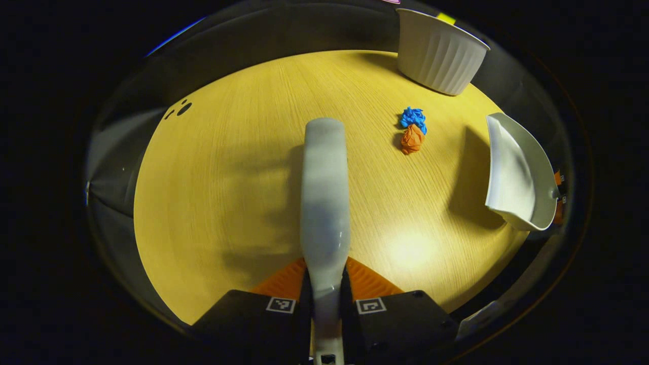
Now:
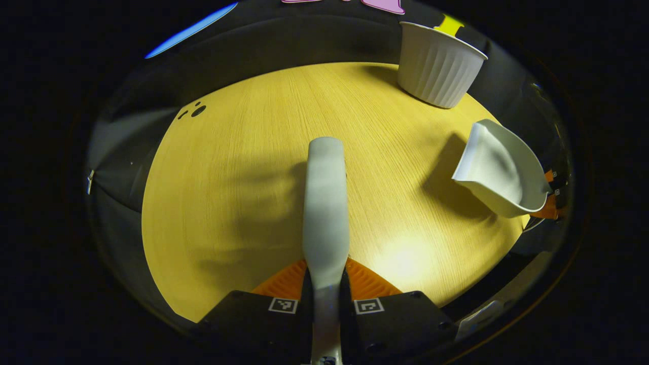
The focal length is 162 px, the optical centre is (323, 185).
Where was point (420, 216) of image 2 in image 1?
[435, 218]
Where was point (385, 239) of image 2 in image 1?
[395, 247]
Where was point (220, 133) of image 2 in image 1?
[205, 130]
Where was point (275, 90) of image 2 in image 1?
[263, 80]
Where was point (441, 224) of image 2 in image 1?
[457, 226]
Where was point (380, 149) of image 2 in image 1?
[385, 139]
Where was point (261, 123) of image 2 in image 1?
[247, 115]
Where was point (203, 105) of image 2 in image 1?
[188, 103]
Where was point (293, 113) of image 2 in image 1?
[283, 102]
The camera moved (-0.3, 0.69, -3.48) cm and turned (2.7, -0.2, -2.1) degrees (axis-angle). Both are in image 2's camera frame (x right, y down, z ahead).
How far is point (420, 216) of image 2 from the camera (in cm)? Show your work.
In image 1: (435, 218)
Lens distortion: too large to triangulate
Depth ≈ 16.9 cm
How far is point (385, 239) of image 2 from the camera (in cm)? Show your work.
In image 1: (395, 247)
Lens distortion: too large to triangulate
Depth ≈ 16.0 cm
